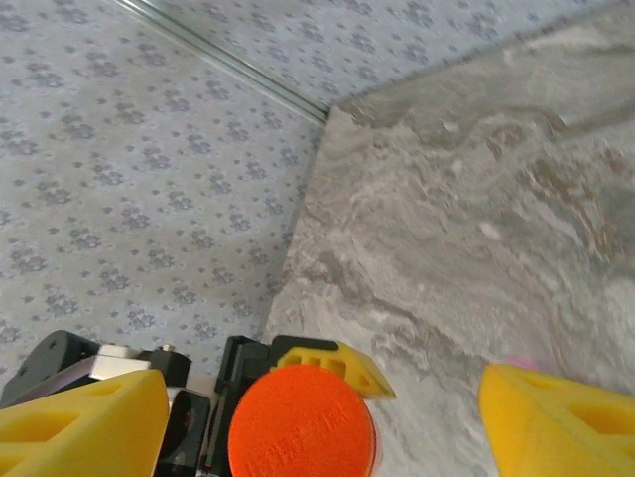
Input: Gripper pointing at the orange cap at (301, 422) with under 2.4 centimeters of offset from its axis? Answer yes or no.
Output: No
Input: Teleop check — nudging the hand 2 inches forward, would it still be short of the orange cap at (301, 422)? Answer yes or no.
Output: No
